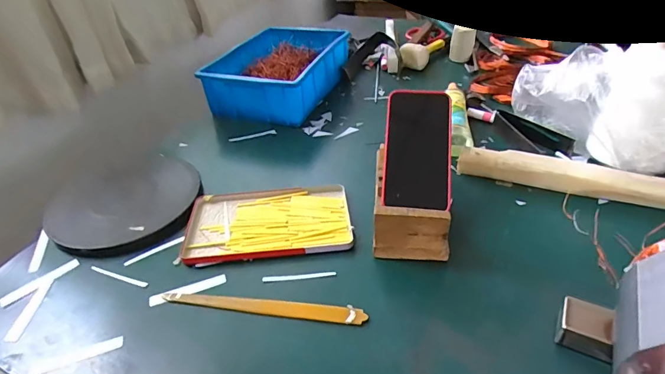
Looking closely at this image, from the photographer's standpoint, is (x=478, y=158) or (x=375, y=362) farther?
(x=478, y=158)

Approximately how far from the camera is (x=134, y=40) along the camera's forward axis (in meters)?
0.985

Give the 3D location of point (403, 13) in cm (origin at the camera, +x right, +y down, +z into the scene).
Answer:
(30.3, -74.5, 174.4)

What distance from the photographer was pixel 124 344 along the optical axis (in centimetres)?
39.1

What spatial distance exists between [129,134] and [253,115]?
20.33 inches

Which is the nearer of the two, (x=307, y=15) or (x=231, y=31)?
(x=231, y=31)

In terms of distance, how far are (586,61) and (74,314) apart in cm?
66.7

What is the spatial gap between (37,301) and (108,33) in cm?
67.0

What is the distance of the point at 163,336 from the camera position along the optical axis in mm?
394

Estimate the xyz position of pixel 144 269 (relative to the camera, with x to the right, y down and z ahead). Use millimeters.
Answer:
(-213, 93, 459)

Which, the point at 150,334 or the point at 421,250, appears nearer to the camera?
the point at 150,334

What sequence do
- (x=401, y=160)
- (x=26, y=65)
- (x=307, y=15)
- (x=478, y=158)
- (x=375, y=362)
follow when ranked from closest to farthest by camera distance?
1. (x=375, y=362)
2. (x=401, y=160)
3. (x=478, y=158)
4. (x=26, y=65)
5. (x=307, y=15)

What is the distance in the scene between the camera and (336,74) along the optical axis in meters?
0.824

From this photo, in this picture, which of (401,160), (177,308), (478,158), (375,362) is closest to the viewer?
(375,362)

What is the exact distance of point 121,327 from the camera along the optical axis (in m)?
0.402

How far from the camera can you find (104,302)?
421mm

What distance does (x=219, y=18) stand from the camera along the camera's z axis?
128.0 cm

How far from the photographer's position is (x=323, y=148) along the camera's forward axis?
666 millimetres

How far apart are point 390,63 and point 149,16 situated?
636mm

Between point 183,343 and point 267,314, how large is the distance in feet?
0.267

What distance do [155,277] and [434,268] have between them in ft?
1.011

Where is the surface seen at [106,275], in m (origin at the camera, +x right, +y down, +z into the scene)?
(-0.254, 0.100, 0.456)

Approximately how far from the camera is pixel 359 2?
176.8 centimetres
